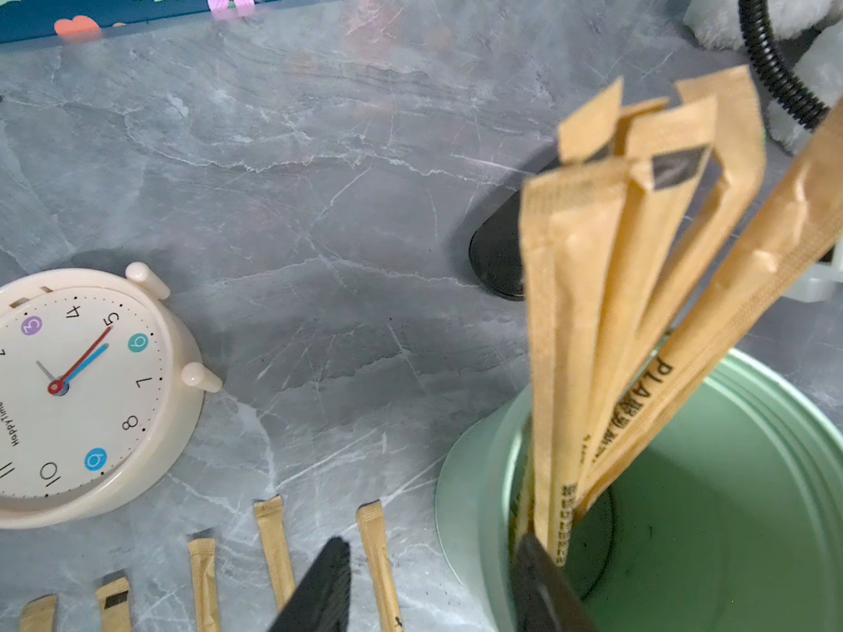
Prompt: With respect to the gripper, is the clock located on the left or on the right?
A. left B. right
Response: A

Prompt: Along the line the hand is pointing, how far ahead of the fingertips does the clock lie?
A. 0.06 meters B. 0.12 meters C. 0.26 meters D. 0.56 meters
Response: B

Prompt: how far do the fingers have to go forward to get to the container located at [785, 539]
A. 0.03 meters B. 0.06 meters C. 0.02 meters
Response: C

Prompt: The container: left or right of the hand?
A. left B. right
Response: B

